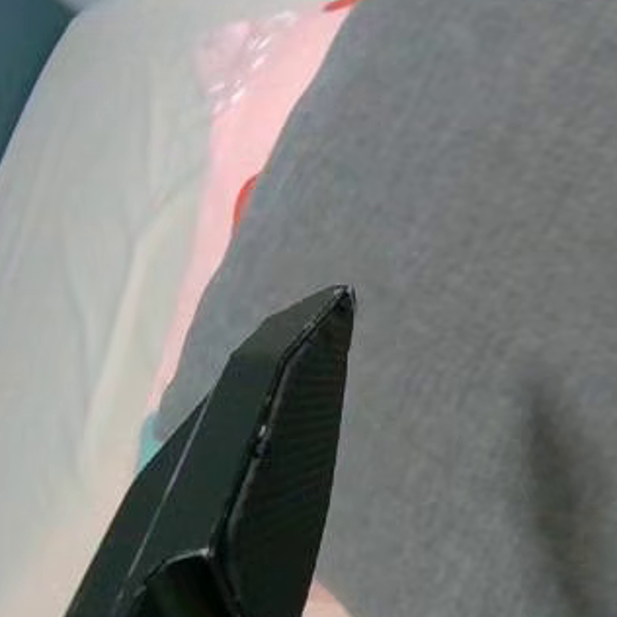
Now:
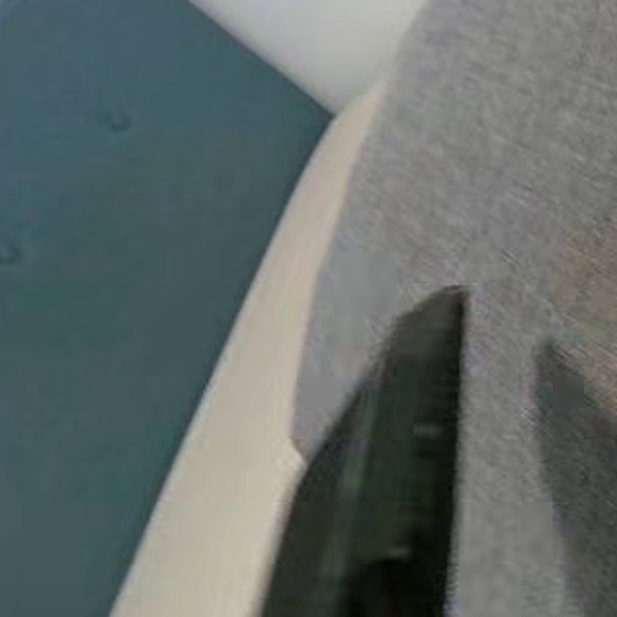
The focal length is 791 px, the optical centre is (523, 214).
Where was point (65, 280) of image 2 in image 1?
out of view
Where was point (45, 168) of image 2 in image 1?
out of view
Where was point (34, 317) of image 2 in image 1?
out of view
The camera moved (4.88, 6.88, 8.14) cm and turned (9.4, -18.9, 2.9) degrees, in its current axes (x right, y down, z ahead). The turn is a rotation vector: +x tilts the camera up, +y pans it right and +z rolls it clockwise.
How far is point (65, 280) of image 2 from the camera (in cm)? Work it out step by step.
In image 1: out of view, so can't triangulate
Estimated depth ≈ 88.5 cm
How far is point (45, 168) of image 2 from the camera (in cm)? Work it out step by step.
In image 1: out of view, so can't triangulate
Estimated depth ≈ 89.8 cm
